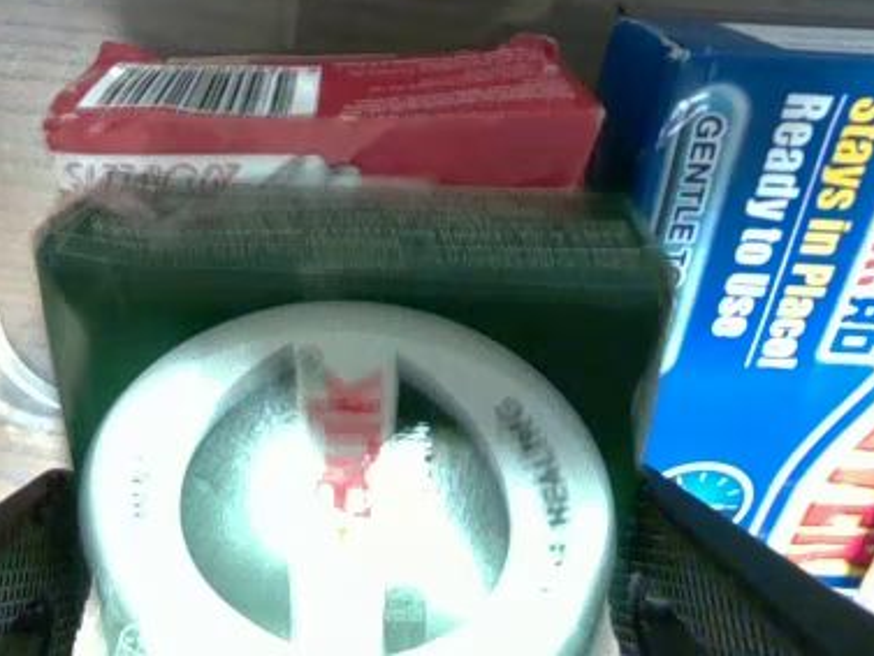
1. From the middle of the image, which direction, left or right, should a sideways sweep go so that it meets the blue cardboard Kool Fever box at (838, 156) on its way to the border?
Right.
2. In a left-right mirrored copy of this photo, which side shows the blue cardboard Kool Fever box at (838, 156), left or right?
Left.
